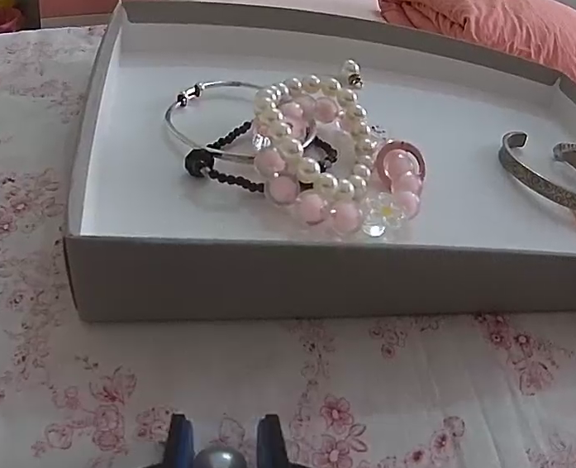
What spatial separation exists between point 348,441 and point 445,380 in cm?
4.2

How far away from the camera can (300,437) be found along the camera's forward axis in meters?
0.13

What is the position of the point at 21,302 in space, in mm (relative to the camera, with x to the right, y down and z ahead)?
(-84, 20, 143)

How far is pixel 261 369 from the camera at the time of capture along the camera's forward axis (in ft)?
0.47

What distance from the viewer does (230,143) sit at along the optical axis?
223 mm

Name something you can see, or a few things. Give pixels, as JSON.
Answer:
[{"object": "thin silver bangle", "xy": [207, 112]}]

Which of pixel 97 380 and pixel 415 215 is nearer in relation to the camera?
pixel 97 380

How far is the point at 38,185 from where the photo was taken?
18.6cm

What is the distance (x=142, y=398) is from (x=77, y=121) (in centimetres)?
15.2

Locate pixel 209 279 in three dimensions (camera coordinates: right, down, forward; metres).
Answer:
(-0.021, 0.012, 0.137)

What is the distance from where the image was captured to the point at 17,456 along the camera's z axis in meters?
0.11

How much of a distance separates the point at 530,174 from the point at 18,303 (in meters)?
0.24

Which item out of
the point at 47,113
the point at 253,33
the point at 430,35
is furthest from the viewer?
the point at 430,35

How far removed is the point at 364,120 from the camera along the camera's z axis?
233mm

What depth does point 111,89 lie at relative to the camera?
0.758 feet

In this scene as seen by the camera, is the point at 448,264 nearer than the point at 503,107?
Yes

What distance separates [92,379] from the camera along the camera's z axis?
130mm

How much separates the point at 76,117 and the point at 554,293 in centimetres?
22.4
